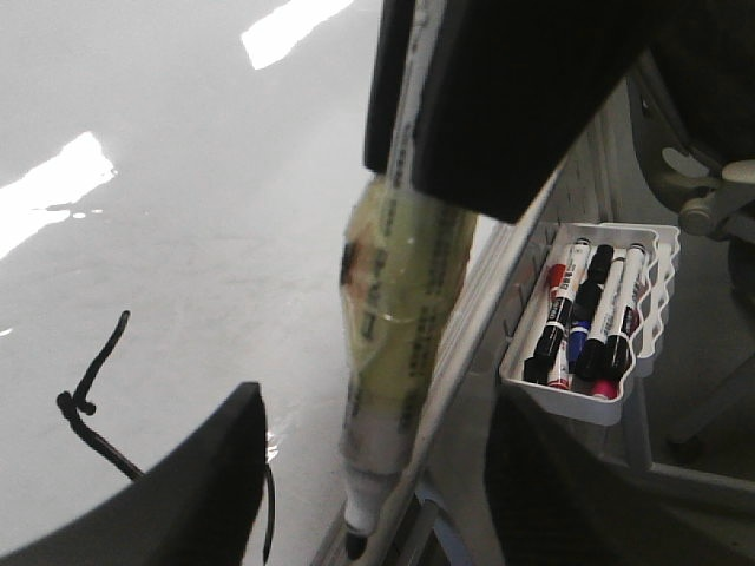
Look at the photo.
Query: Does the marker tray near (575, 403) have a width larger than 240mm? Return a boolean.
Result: False
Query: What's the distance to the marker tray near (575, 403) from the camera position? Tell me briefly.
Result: The range from the camera to the marker tray near (575, 403) is 15.8in.
